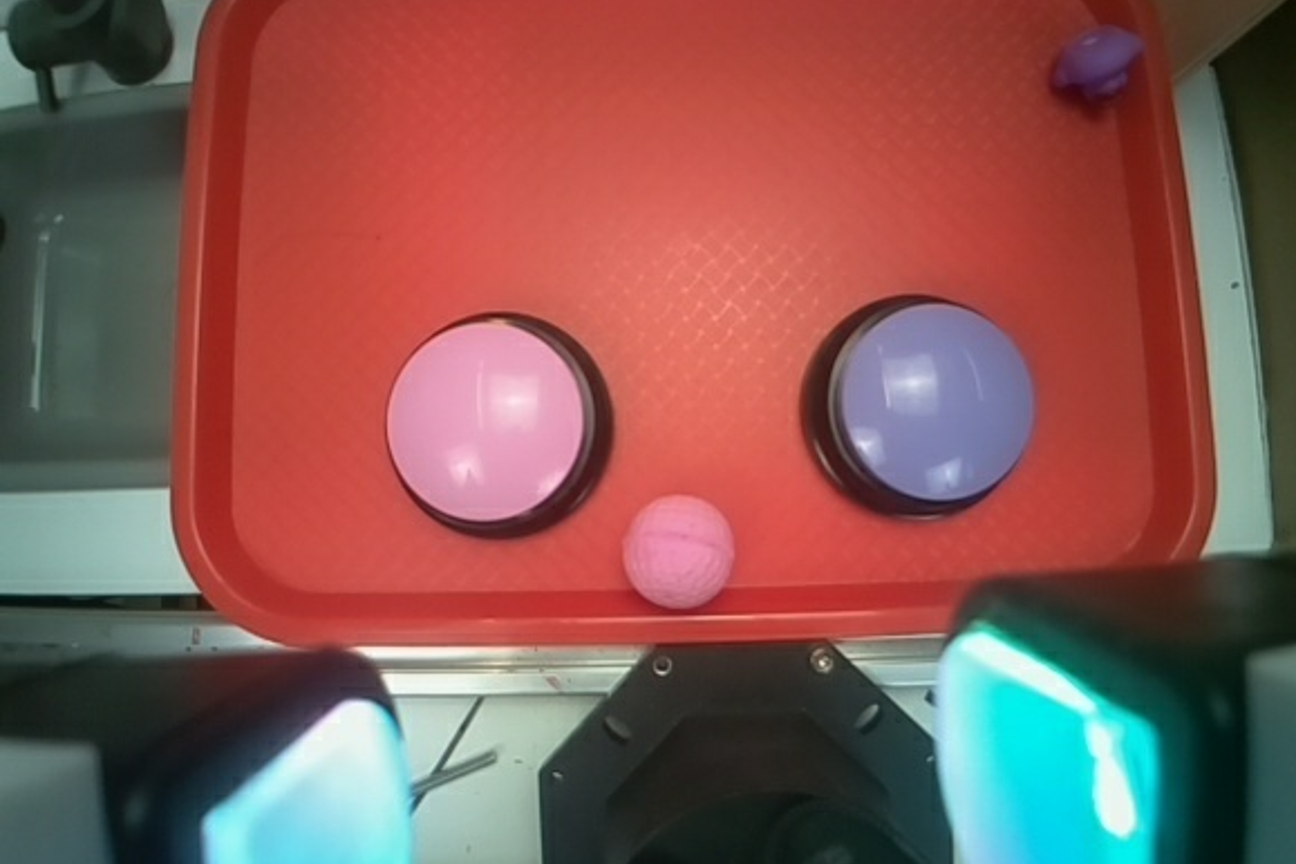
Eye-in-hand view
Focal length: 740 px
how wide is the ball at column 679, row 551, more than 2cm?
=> Yes.
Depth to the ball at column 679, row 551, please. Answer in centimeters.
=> 25.6cm.
